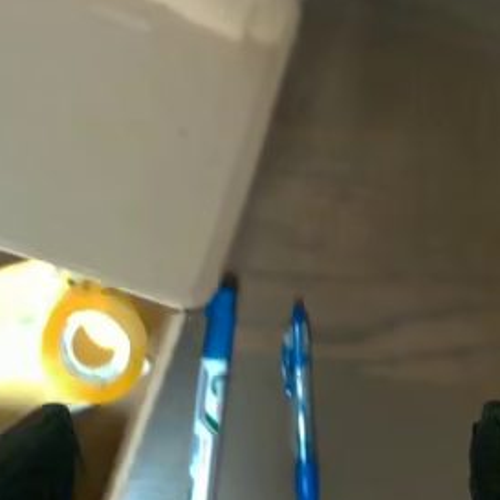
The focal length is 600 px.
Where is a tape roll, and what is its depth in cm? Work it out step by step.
Position in the image: (96, 330)
Opposite edges: (42, 338), (146, 349)
Apparent size = sqrt((146 - 42)^2 + (349 - 338)^2) = 105 px
True size ≈ 5.1 cm
Depth = focal length * true size / apparent size = 600 * 5.1 / 105 = 29.1 cm
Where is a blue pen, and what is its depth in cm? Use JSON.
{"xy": [295, 354], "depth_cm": 34.2}
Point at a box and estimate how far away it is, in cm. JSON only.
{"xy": [2, 86], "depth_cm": 24.6}
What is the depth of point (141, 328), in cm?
30.2
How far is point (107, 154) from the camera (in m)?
0.248
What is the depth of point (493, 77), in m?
0.363
